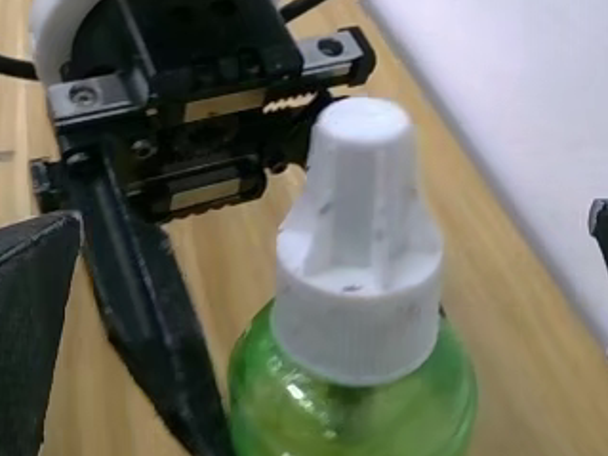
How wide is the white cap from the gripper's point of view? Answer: Roughly 2.5 cm
